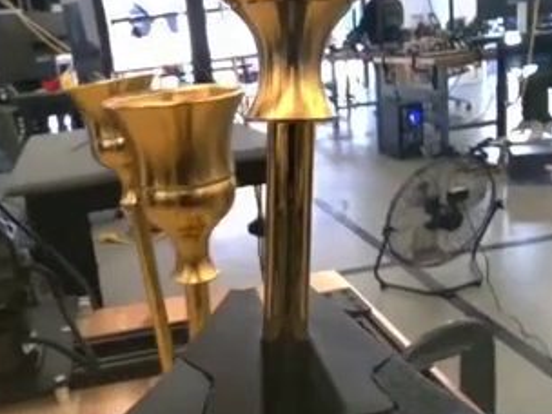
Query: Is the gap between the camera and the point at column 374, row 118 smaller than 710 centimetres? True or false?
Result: True
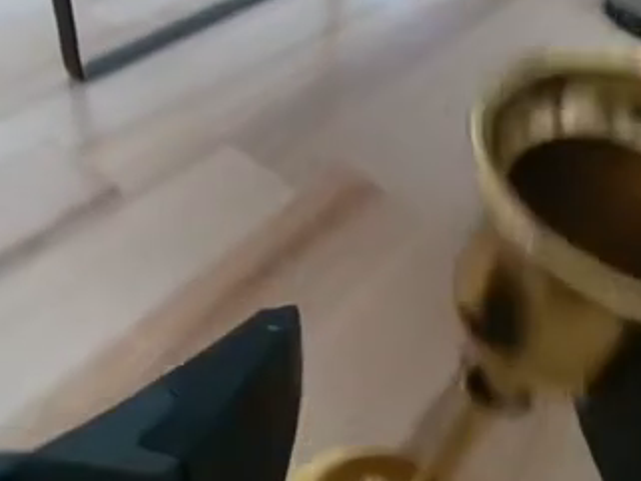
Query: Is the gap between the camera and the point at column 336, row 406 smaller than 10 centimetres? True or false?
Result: False
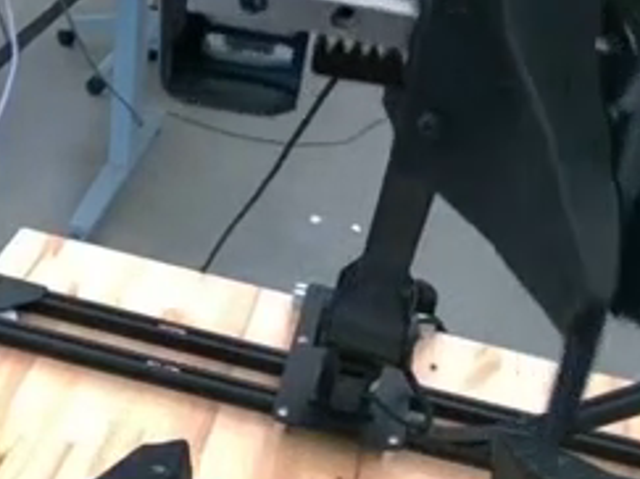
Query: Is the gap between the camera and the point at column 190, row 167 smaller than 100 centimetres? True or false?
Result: False
